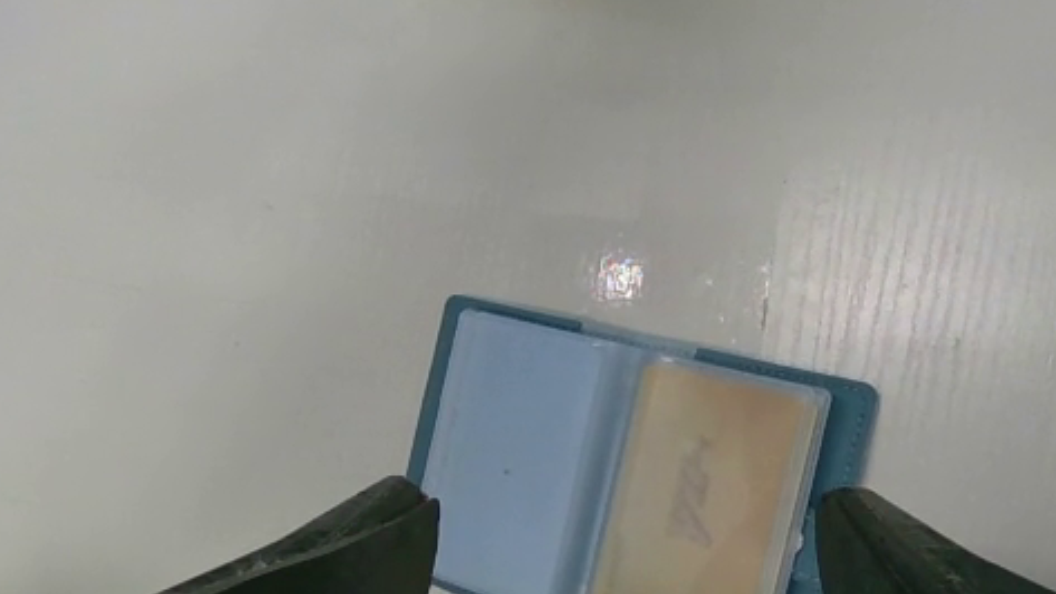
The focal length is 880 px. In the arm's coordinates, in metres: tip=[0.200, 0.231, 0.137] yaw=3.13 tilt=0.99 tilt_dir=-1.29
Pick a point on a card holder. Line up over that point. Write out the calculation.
Card holder: pixel (626, 481)
Going straight down, the gripper lands at: (794, 481)
Error right in the image ≈ -0.057 m
Error up in the image ≈ -0.001 m
Image right, in the arm's axes = (cos(yaw), sin(yaw)) = (cos(3.13), sin(3.13)) = (-1.000, 0.012)
Image up, in the arm's axes = (-sin(yaw), cos(yaw)) = (-0.012, -1.000)
Move = error right · image right + error up · image up = -0.057 · (-1.000, 0.012) + (-0.001) · (-0.012, -1.000) = (0.057, 0.000) m
New position = tip + move = (0.200, 0.231) + (0.057, 0.000) = (0.257, 0.231) m
Length of the move = √(0.057² + 0.000²) = 0.057 m
Lined up to begin with (within 0.02 m)? 0.057 ≥ 0.02, so no
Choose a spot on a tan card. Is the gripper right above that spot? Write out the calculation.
Tan card: pixel (711, 481)
Going straight down, the gripper lands at: (794, 481)
Error right in the image ≈ -0.027 m
Error up in the image ≈ 0.000 m
Image right, in the arm's axes = (cos(yaw), sin(yaw)) = (cos(3.13), sin(3.13)) = (-1.000, 0.012)
Image up, in the arm's axes = (-sin(yaw), cos(yaw)) = (-0.012, -1.000)
Move = error right · image right + error up · image up = -0.027 · (-1.000, 0.012) + 0.000 · (-0.012, -1.000) = (0.027, 0.000) m
New position = tip + move = (0.200, 0.231) + (0.027, 0.000) = (0.227, 0.231) m
Length of the move = √(0.027² + 0.000²) = 0.027 m
Lined up (within 0.02 m)? 0.027 ≥ 0.02, so no
